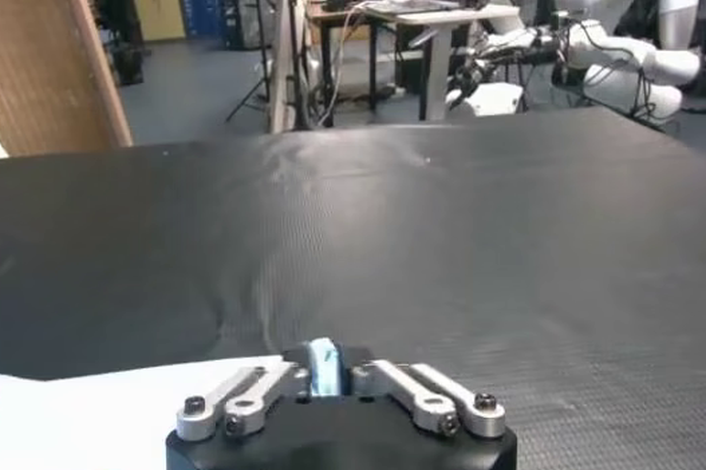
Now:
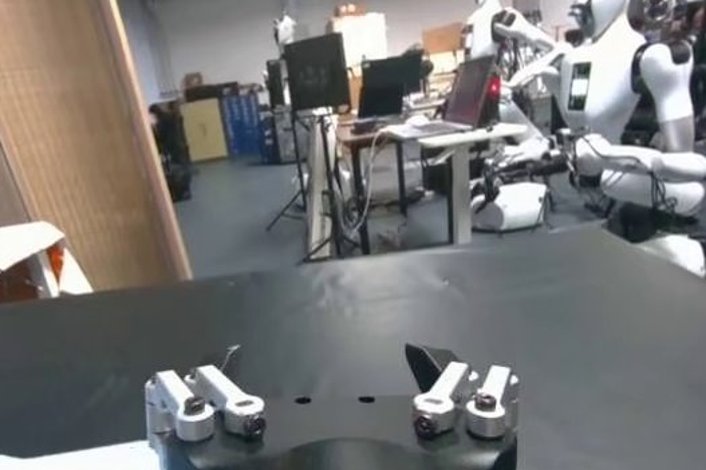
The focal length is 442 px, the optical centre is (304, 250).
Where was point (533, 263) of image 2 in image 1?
[530, 141]
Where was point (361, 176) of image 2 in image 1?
[330, 61]
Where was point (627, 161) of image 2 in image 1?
[620, 54]
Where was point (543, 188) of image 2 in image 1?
[519, 89]
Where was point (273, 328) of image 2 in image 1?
[213, 204]
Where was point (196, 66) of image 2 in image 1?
out of view
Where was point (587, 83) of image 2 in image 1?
out of view
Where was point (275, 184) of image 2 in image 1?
[236, 70]
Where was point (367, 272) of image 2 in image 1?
[333, 145]
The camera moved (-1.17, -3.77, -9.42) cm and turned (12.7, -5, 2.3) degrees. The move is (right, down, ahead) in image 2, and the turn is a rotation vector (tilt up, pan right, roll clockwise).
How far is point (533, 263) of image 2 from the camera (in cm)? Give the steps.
Match in image 1: (530, 141)
Lens distortion: small
With the camera's turn undone = (530, 141) rotated by (-12.7, 5, -2.3) degrees = (570, 229)
Shift in x = 570 − 533 = 37 px
Pixels from centre = 570 − 304 = 266 px
Depth = (focal length × move right − pixels from centre × move ahead) ÷ shift = (442 × (-1.17) − 266 × (-9.42)) ÷ 37 = (-517.14 − (-2505.72)) ÷ 37 = 1988.58 ÷ 37 = 53.7 cm
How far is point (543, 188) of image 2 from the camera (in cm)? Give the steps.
Match in image 1: (519, 89)
Lens distortion: small
With the camera's turn undone = (519, 89) rotated by (-12.7, 5, -2.3) degrees = (550, 180)
Shift in y = 180 − 188 = -8 px, too small to triangulate
Depth by eye ≈ 265.4 cm
